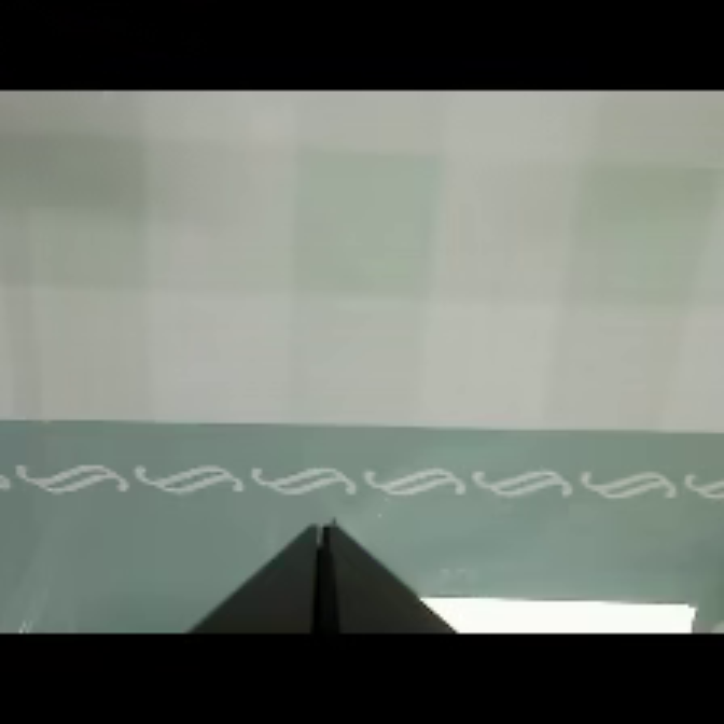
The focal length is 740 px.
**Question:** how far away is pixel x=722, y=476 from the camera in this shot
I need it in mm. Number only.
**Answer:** 257

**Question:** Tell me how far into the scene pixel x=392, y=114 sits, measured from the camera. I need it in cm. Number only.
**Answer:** 20.5

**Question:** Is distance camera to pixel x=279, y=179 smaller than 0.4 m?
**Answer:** Yes

